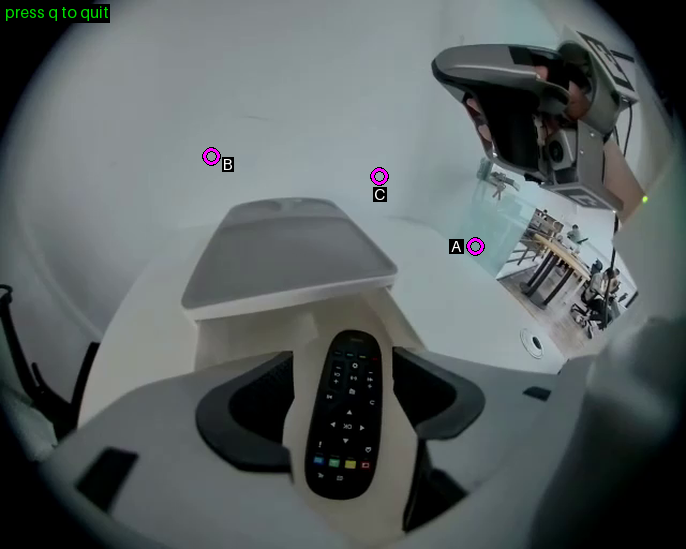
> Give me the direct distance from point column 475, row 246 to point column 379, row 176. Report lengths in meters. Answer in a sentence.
distance from point column 475, row 246 to point column 379, row 176 is roughly 0.645 metres
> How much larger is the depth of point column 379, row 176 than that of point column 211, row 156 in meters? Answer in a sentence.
Seen from the camera, point column 379, row 176 lies further off than point column 211, row 156 by about 0.156 metres.
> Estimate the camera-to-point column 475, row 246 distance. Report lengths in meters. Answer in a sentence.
The range from the camera to point column 475, row 246 is 0.692 metres.
